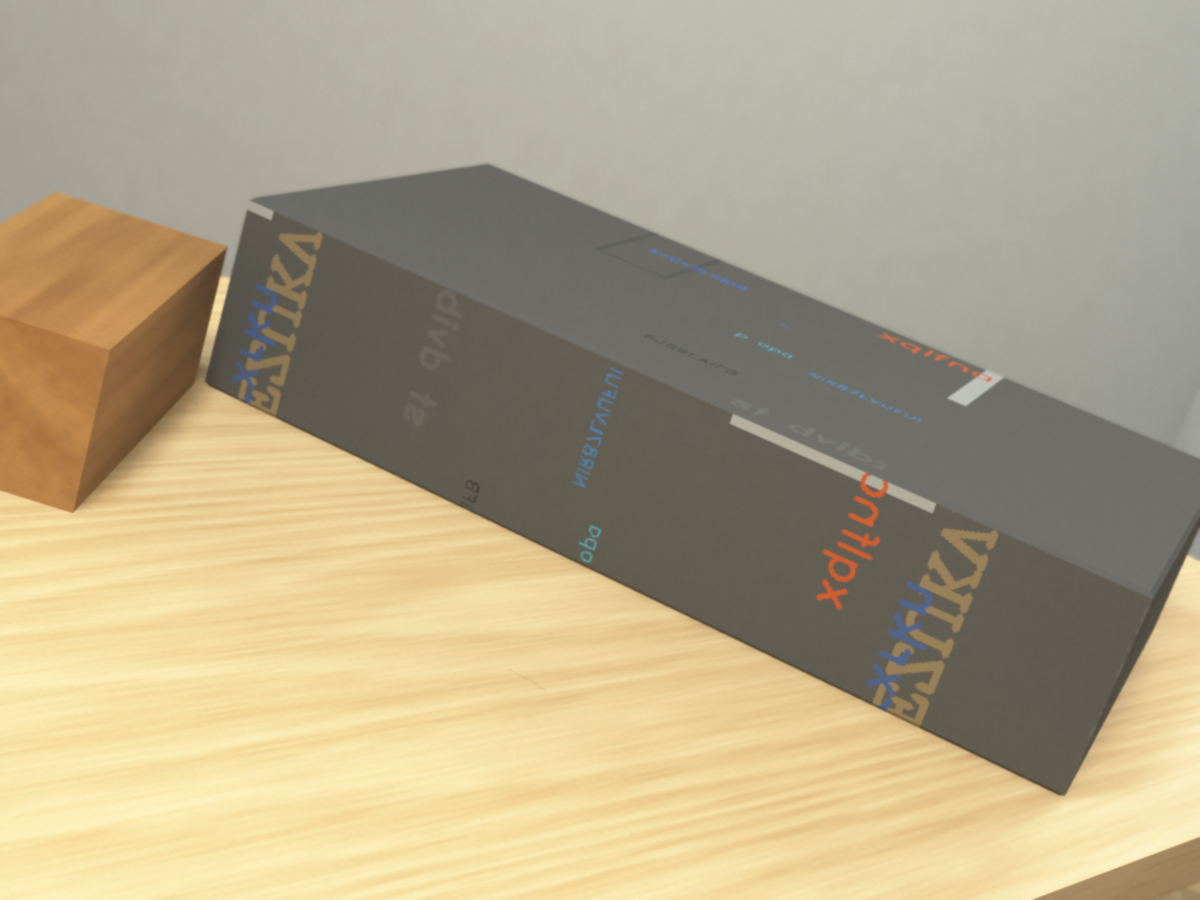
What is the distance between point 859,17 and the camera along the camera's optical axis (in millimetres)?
3987

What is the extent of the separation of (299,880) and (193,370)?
14.2cm

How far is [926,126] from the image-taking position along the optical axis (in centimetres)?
417.0

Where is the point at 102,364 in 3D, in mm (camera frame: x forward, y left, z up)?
(273, 70, 12)

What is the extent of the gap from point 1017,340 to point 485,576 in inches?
171.46

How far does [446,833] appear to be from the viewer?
0.763 ft

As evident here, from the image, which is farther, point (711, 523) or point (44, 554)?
point (711, 523)

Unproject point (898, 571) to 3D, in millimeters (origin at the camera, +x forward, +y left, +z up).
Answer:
(296, -46, -19)

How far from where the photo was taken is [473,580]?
30.1 cm

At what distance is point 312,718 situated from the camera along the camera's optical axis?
248mm

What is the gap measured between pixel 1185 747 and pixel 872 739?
67 millimetres

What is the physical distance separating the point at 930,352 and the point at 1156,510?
0.218 feet

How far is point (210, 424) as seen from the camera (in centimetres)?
32.7

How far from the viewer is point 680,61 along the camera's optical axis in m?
3.87

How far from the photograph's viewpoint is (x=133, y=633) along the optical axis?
10.01 inches

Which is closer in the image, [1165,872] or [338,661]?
[338,661]

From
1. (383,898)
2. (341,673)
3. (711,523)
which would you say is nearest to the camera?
(383,898)

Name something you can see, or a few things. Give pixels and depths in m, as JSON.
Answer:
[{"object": "block", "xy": [93, 340], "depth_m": 0.273}]
